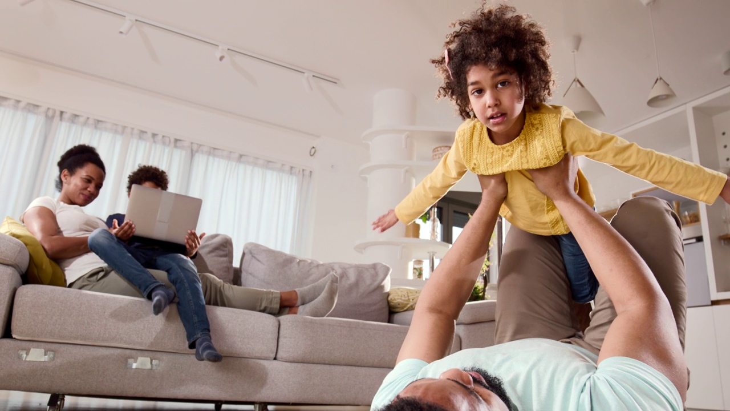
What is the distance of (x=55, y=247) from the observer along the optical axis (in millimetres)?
1983

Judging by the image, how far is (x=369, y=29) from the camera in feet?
12.8

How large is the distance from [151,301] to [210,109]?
389 cm

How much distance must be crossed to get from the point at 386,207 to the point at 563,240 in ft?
11.0

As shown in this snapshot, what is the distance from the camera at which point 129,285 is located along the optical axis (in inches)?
79.7

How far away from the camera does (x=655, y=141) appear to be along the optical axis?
5.16 meters

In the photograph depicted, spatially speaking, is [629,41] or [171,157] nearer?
[629,41]

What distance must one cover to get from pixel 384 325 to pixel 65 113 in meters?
3.94

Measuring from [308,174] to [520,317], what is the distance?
16.1 feet

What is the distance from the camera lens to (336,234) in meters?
5.75

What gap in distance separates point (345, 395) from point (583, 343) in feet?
4.35

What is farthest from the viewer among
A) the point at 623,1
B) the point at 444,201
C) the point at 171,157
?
the point at 444,201

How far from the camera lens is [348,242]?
19.0 feet

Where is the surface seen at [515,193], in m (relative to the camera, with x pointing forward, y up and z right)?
(1.27, 0.03, 0.38)

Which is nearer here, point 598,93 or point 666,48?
point 666,48

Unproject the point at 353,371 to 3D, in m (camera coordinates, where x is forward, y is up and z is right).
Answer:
(2.21, -0.73, -0.05)

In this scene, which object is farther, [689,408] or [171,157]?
[171,157]

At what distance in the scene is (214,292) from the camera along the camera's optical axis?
225cm

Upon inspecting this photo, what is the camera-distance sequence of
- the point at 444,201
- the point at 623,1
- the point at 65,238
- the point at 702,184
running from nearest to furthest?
the point at 702,184
the point at 65,238
the point at 623,1
the point at 444,201

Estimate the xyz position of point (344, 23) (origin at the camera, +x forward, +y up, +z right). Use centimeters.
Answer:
(383, 139, -16)

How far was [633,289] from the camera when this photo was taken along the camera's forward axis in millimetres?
857

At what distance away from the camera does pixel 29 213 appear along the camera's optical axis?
2.09 metres

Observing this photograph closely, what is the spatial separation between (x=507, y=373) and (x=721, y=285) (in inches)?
162
